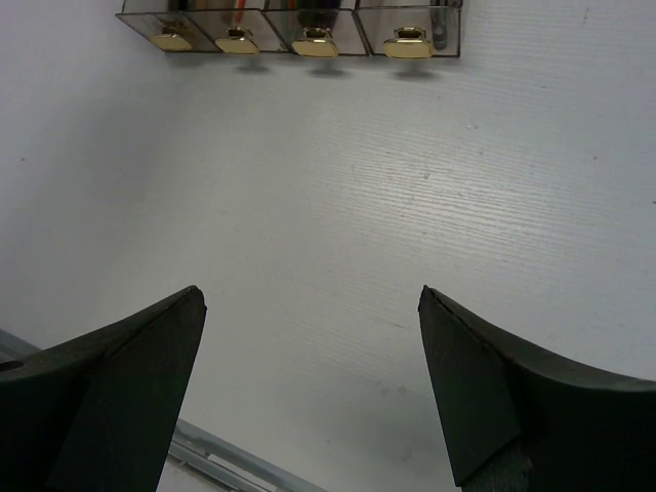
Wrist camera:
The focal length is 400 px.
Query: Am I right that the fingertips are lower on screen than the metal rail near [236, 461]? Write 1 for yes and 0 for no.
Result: 0
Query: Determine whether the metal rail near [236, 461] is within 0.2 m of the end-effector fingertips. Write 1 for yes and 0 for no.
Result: 0
